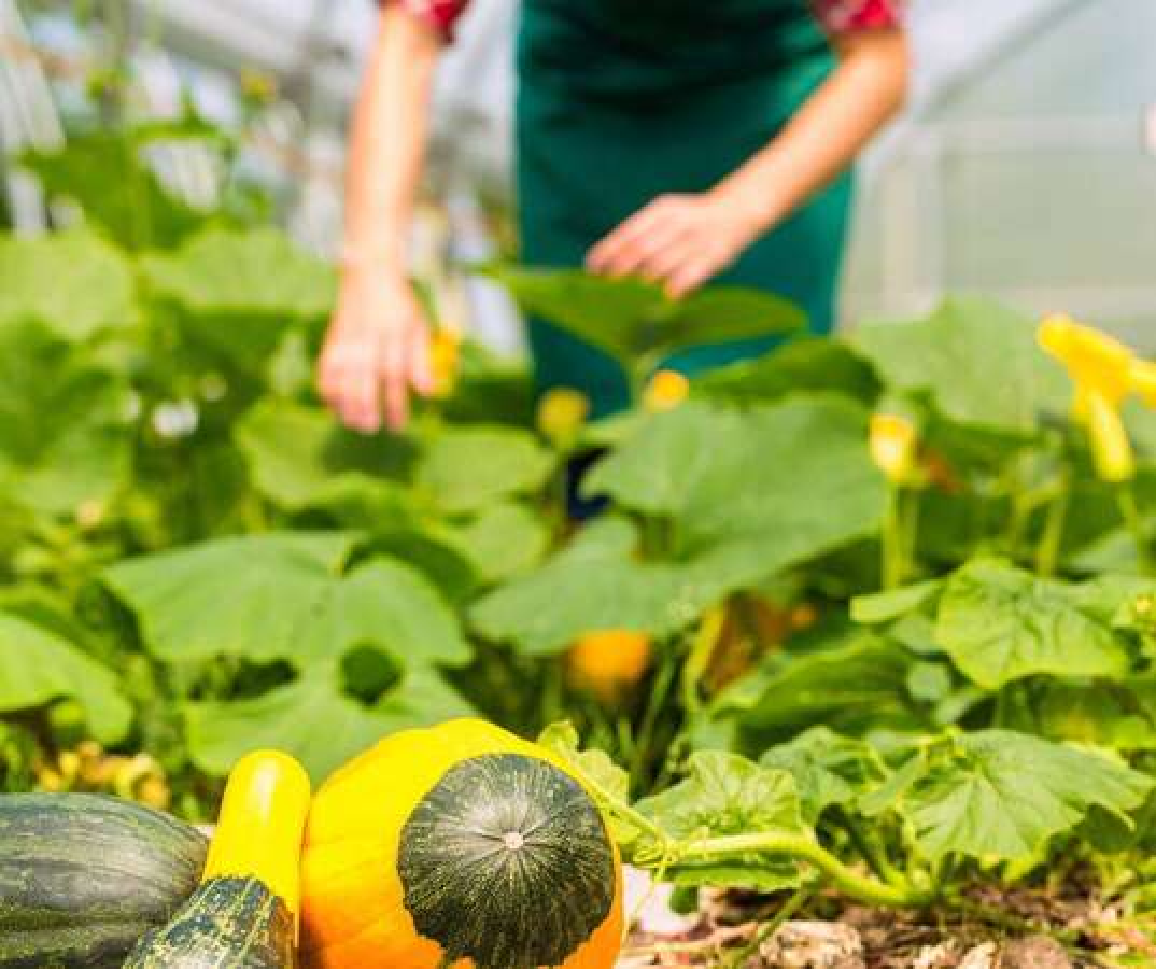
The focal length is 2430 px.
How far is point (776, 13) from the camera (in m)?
2.718
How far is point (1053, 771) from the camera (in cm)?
160.6
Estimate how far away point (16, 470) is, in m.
2.470
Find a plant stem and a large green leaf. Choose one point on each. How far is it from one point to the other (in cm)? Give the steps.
Plant stem: at (816, 860), depth ≈ 161.1 cm
Large green leaf: at (283, 601), depth ≈ 205.9 cm
Offset in the image plane ≈ 43.5 cm
Depth offset = 205.9 - 161.1 = 44.8 cm
Total distance = √(offset in the image plane² + depth offset²) = √(43.5² + 44.8²) = 62.4 cm
